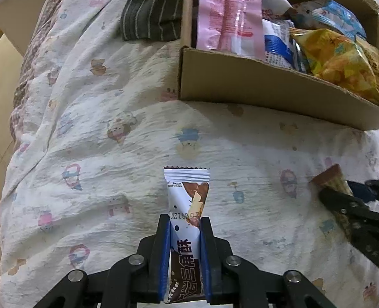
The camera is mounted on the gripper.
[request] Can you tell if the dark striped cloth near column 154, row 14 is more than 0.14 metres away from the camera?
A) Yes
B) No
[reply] A
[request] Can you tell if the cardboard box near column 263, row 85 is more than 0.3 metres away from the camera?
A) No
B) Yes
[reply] A
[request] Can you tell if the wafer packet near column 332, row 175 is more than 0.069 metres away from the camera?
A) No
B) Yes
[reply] B
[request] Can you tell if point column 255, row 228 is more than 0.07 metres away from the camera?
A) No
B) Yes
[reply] B
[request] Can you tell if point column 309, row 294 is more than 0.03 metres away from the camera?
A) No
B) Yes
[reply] B
